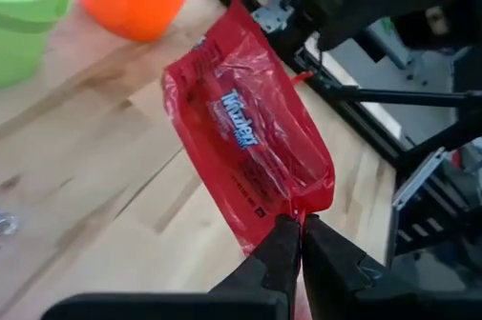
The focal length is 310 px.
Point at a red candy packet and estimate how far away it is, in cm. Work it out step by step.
Position in the image: (243, 124)
Edge pixels: (189, 155), (298, 96)
Apparent size = √((298 − 189)² + (155 − 96)²) = 124 px
True size ≈ 4.9 cm
Distance = focal length × true size ÷ apparent size = 310 × 4.9 ÷ 124 = 12.2 cm
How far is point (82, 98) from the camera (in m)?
0.336
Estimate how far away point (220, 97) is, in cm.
12.5
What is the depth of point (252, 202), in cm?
11.8
